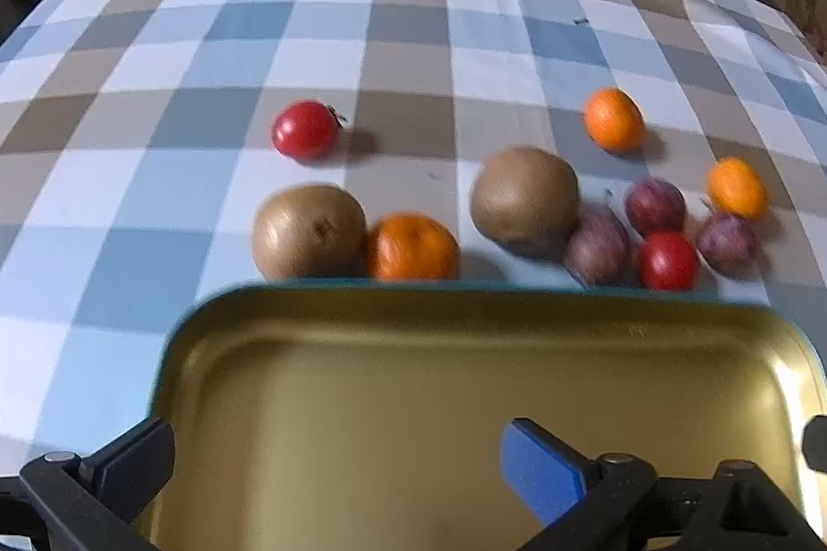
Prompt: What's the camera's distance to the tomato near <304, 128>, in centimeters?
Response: Approximately 30.1 cm.

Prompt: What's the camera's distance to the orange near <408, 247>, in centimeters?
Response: Approximately 24.0 cm.

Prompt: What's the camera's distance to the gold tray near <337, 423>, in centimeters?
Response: Approximately 23.4 cm.

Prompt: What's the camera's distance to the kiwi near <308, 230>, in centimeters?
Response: Approximately 22.9 cm.

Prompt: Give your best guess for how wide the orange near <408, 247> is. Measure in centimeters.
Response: Just about 4.1 cm.

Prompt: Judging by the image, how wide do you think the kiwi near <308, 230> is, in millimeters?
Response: Best guess: 50 mm.

